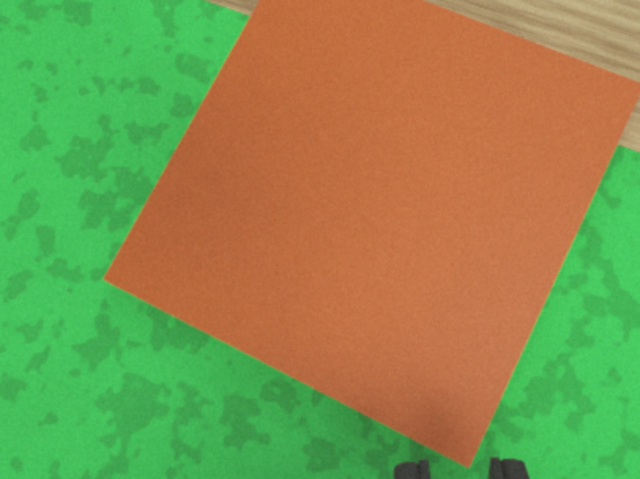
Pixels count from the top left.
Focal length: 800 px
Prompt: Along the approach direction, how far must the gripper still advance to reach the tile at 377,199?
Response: 65 millimeters

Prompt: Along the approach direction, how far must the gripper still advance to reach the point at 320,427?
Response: 36 millimeters

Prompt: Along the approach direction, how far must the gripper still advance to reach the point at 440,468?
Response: 27 millimeters

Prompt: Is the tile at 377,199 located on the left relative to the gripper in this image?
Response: yes

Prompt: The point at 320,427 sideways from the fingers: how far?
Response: left by 24 millimeters

